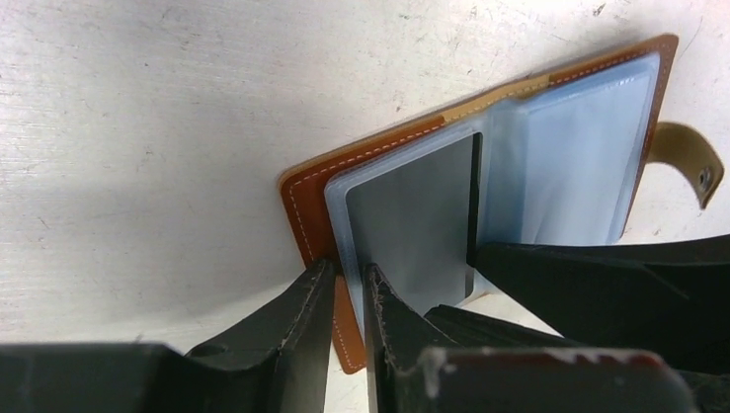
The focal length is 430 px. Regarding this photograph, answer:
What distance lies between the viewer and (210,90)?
0.353ft

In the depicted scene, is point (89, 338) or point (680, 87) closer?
point (89, 338)

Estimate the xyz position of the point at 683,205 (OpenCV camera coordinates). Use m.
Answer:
(0.196, -0.001, 0.263)

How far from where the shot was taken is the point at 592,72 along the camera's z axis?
163 mm

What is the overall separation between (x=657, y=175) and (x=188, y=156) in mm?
235

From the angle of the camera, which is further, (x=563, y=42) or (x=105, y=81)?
(x=563, y=42)

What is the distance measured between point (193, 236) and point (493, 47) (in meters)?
0.111

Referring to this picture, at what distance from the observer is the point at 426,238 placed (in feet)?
0.555

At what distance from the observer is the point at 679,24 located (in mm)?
176

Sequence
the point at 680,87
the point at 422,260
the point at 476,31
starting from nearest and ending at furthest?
the point at 476,31 → the point at 422,260 → the point at 680,87

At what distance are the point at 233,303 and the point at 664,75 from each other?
20.1cm

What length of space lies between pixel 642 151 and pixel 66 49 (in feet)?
0.721

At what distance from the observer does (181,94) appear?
0.105 m

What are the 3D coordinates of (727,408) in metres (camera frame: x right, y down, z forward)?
(0.080, 0.044, 0.092)

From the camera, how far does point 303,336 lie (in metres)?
0.084

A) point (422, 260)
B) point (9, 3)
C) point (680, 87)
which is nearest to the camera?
point (9, 3)

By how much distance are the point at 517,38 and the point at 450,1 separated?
1.22 inches

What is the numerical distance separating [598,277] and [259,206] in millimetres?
124

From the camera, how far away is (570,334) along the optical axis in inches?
6.94

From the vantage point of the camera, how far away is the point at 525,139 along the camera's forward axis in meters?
0.159

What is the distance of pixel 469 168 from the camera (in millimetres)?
162

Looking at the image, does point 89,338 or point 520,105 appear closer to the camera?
point 89,338

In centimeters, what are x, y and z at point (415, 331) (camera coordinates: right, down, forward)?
(1.0, 2.5, 8.4)
